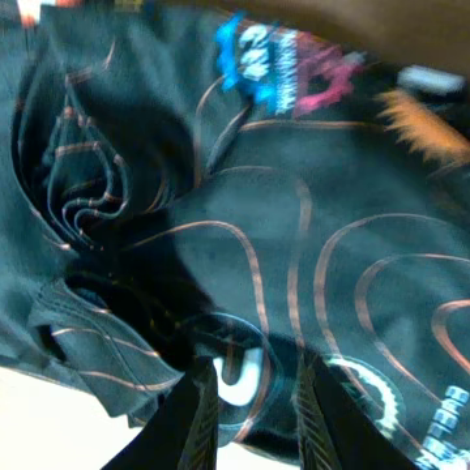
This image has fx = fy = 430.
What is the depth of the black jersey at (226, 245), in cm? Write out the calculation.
True size ≈ 11.8 cm
Edges: (194, 362), (288, 29)
Apparent size = √((288 − 194)² + (362 − 29)²) = 346 px
Distance from the camera = focal length × true size ÷ apparent size = 430 × 11.8 ÷ 346 = 14.7 cm
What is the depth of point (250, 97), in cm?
13.8
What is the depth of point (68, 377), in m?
0.196
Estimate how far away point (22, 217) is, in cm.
15.5
